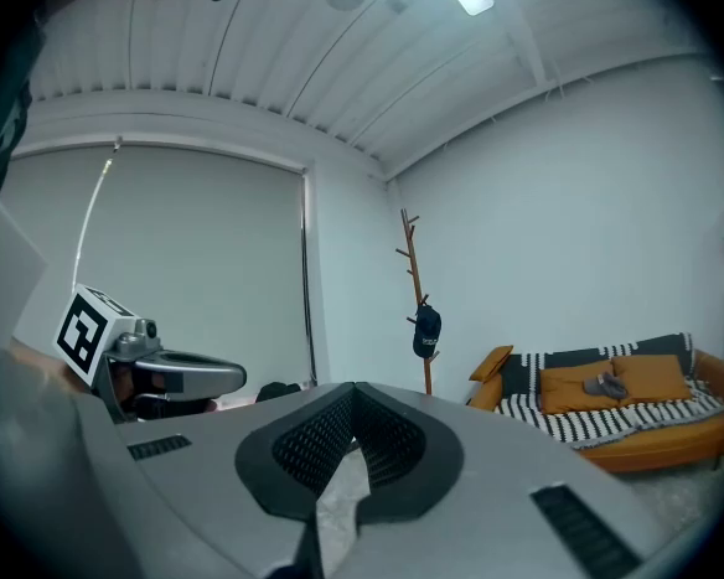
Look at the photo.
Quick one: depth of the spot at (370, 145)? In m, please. About 1.72 m.
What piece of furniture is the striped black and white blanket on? The orange sofa
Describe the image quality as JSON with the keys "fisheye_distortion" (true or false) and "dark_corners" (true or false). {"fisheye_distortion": true, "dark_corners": true}
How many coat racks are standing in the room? There is one coat rack.
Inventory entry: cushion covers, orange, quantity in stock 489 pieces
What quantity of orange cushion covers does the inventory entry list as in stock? The entry lists 489 pieces in stock.
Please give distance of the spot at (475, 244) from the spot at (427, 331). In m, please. About 0.99 m.
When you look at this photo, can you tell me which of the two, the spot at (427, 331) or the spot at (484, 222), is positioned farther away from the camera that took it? The spot at (484, 222).
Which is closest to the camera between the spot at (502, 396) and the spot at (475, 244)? The spot at (502, 396).
